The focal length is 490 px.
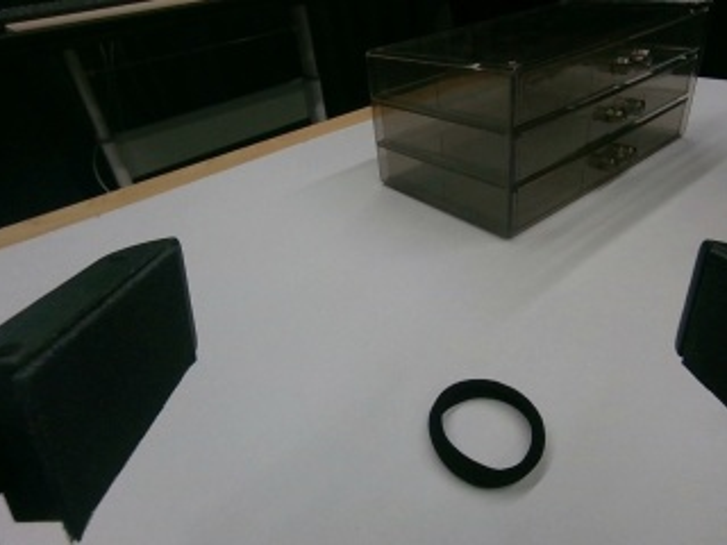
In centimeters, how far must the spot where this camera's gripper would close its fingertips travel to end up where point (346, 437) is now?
12.4

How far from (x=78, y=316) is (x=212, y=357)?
7.93 inches

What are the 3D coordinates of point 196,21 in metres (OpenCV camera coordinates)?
(-0.386, -0.584, 1.173)

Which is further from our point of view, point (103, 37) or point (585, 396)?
point (103, 37)

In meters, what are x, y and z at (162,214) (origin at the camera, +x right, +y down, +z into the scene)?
(-0.164, -0.048, 0.418)

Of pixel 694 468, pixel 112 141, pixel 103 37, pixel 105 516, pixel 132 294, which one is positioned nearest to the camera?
pixel 132 294

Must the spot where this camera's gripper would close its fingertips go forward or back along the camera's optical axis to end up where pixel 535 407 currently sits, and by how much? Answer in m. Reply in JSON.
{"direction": "forward", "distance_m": 0.091}

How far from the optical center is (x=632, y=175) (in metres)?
0.36

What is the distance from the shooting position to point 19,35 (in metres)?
0.98

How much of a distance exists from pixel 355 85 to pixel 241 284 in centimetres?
192.4

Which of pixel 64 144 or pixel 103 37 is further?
pixel 64 144

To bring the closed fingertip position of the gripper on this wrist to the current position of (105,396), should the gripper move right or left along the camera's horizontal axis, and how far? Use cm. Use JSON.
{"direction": "left", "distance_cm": 4.7}

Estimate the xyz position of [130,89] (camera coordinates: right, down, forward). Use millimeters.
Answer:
(-763, -602, 1676)

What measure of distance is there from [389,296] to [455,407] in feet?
0.29

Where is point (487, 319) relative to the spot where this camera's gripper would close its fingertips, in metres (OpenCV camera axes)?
(0.052, 0.029, 0.147)

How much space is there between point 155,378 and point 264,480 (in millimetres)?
132

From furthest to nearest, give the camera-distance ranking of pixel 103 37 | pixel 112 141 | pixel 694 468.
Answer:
pixel 112 141 → pixel 103 37 → pixel 694 468

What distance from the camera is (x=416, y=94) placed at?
12.69 inches

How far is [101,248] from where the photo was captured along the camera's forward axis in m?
0.38

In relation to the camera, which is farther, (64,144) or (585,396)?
(64,144)

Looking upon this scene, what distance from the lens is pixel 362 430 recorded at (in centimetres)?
20.7

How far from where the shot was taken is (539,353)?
0.23 meters

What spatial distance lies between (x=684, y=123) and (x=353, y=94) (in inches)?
71.33

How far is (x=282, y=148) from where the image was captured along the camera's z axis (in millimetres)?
529

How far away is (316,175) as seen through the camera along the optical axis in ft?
1.45

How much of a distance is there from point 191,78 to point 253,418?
5.889 feet

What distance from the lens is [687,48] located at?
35.6 cm
